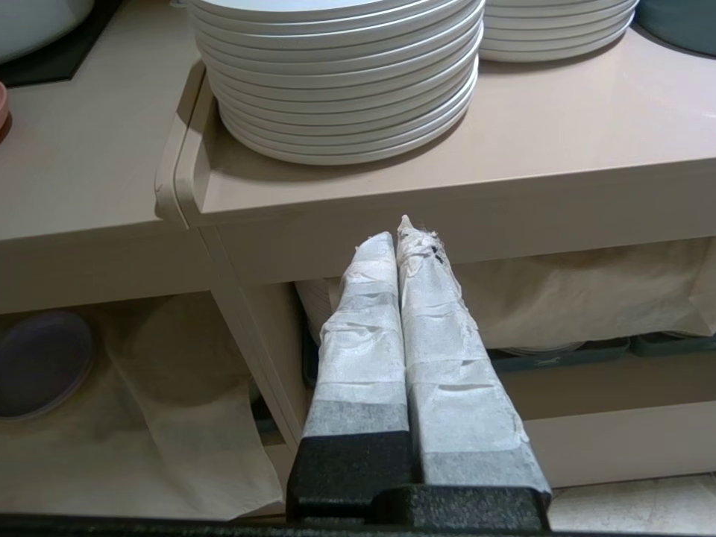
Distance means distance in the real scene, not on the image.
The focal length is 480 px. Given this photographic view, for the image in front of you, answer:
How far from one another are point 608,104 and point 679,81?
0.077 meters

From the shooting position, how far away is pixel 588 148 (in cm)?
37.9

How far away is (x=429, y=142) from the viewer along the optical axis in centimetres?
39.7

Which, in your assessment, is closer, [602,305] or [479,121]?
[479,121]

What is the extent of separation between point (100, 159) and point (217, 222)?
14.5 centimetres

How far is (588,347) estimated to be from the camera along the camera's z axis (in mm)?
751

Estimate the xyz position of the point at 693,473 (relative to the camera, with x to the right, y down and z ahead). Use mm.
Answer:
(709, 434, 995)

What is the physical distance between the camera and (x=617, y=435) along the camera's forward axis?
78.6cm

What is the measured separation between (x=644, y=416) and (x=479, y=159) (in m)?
0.595

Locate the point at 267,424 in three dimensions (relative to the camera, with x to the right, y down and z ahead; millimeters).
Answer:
(-136, 234, 717)

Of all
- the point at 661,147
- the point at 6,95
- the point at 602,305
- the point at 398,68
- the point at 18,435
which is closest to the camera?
the point at 398,68

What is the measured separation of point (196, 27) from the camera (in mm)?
340

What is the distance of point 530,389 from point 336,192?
0.538m

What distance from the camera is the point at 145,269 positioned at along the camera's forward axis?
41.4 cm

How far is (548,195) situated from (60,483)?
2.573 feet

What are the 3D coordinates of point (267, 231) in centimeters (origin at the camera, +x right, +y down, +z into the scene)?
(-7.3, -3.0, 38.7)

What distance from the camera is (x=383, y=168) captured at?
1.246ft

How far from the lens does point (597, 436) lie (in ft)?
2.551

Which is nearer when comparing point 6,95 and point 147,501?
point 6,95

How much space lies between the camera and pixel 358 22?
0.299 meters

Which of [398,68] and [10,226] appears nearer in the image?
[398,68]

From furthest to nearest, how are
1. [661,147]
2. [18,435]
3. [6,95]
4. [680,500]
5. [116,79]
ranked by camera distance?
[680,500] → [18,435] → [116,79] → [6,95] → [661,147]

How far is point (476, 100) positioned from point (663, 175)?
16.7 cm
